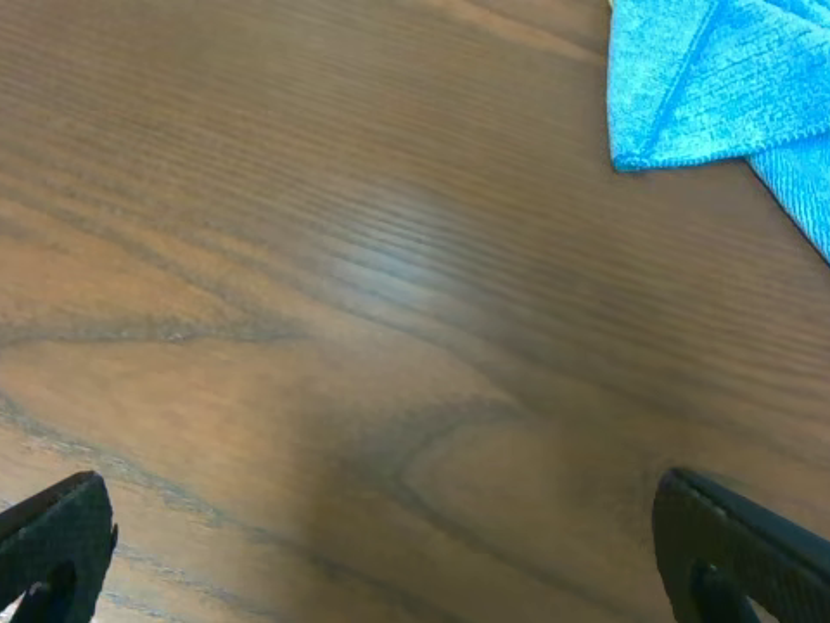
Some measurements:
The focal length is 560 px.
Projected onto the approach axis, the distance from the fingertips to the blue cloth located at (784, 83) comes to 19.3 cm.
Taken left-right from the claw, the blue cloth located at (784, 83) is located 17.9 cm right.
